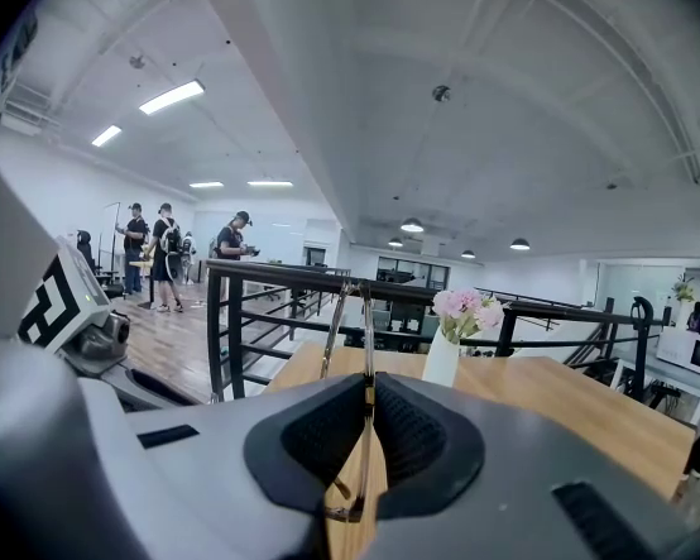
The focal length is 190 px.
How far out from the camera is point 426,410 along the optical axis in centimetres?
6.2

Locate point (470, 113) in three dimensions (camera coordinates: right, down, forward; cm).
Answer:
(152.2, -222.2, 172.7)

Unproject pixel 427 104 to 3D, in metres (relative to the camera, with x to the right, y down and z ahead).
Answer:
(0.908, -2.211, 1.756)

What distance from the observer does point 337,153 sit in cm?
224.5

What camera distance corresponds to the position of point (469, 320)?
0.312m

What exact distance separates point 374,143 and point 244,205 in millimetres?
3872

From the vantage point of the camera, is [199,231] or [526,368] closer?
[526,368]

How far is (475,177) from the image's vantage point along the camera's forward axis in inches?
118.51

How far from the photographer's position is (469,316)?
0.312 m

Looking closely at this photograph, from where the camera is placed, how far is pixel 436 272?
629.2 centimetres

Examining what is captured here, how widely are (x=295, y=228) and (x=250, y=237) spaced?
4.064 feet

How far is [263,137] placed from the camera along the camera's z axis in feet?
10.414

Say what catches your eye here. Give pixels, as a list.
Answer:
- thin glasses [365, 320]

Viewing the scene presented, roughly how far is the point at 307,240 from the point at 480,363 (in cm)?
482.6

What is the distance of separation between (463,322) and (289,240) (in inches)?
197.88

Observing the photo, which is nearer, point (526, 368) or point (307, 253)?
point (526, 368)

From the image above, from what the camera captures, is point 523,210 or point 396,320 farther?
point 396,320

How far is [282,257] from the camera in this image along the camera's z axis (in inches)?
192.63
